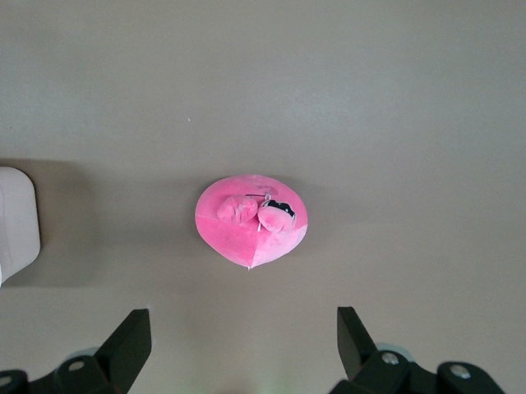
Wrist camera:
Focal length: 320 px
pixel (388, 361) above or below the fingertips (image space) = below
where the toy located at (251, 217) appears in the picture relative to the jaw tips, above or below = above
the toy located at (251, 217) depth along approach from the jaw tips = 29.9 cm
